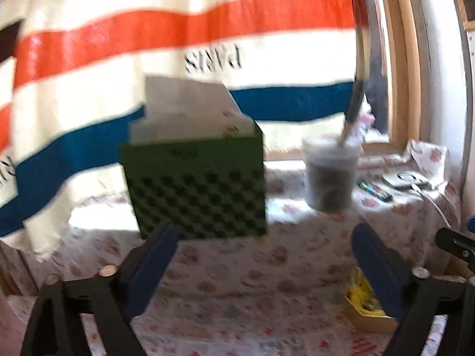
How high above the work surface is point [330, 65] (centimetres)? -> around 35.5 centimetres
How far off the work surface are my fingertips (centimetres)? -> around 23.8 centimetres
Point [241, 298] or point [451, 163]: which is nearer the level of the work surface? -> point [241, 298]
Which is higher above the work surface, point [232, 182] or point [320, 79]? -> point [320, 79]
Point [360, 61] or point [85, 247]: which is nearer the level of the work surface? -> point [85, 247]
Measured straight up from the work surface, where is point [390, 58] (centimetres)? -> around 41.4 centimetres
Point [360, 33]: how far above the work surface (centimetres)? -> around 39.9 centimetres
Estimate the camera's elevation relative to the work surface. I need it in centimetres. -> around 30.4 centimetres
